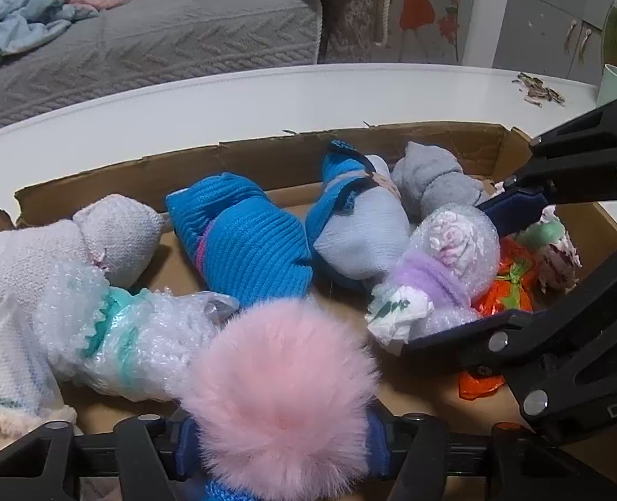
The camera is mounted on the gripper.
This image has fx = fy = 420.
The shallow cardboard tray near (230, 148) lies at a distance from the grey sofa near (117, 44) of about 0.895 meters.
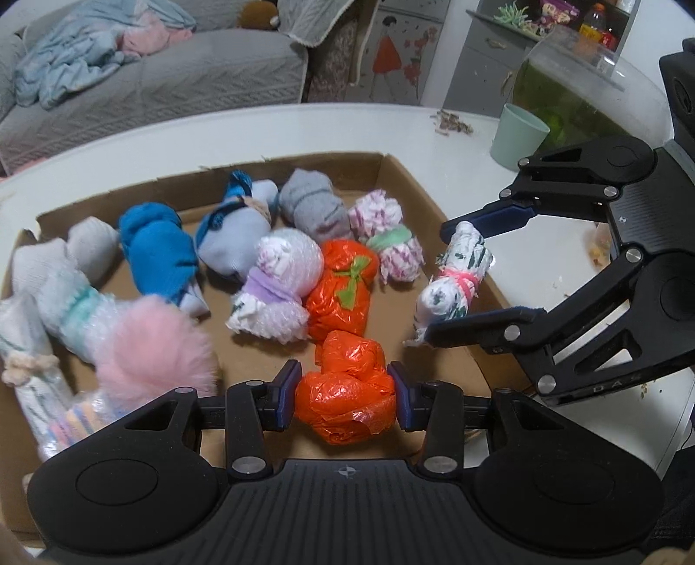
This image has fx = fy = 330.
The white table near (303, 126) lies at a distance from the pale green cup near (516, 137) of about 0.289 meters.
